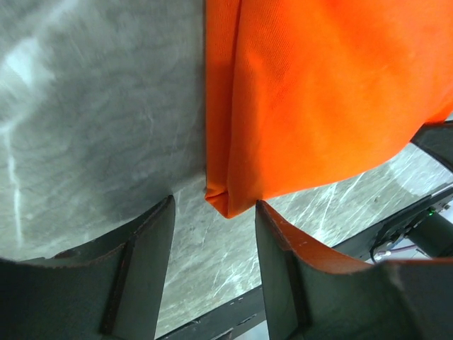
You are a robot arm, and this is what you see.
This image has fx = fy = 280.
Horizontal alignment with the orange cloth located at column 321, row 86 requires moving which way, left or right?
Right for the orange cloth located at column 321, row 86.
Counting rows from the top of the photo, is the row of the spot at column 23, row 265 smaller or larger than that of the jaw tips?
The row number is larger for the spot at column 23, row 265.
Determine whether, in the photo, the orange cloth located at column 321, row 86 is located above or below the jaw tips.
In the photo, the orange cloth located at column 321, row 86 is above the jaw tips.
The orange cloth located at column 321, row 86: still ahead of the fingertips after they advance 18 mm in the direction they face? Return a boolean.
true
